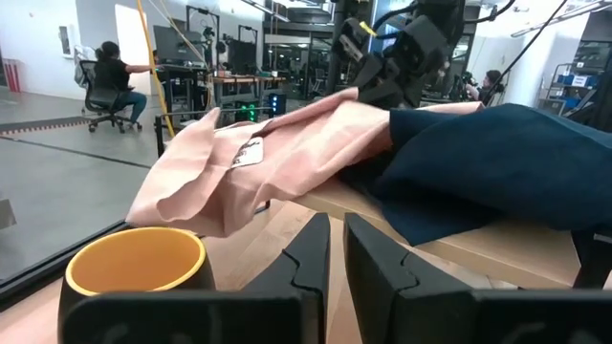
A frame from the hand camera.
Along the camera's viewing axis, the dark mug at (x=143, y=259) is 25.0 centimeters out.
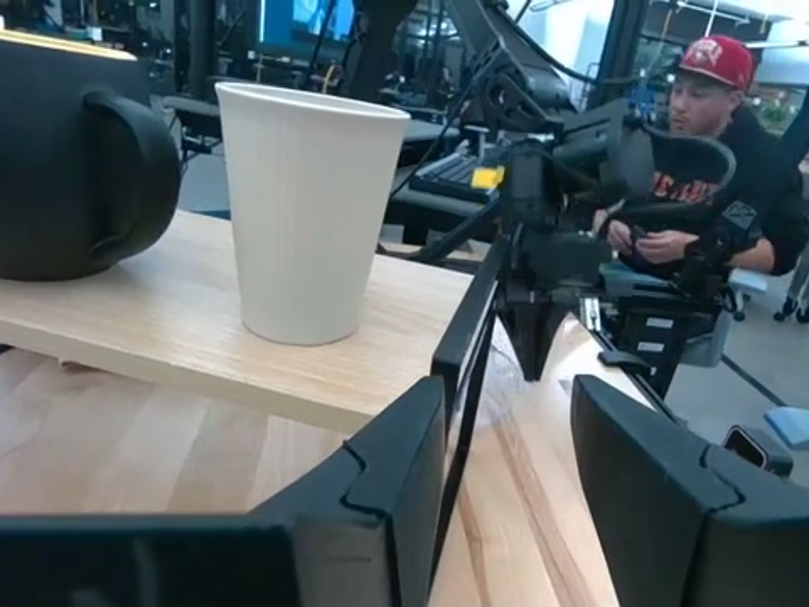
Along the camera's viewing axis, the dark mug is 22.4 centimeters out.
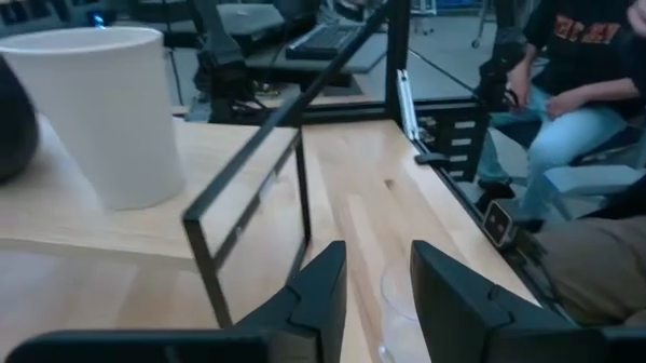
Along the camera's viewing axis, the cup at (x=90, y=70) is 18.3 centimeters out.
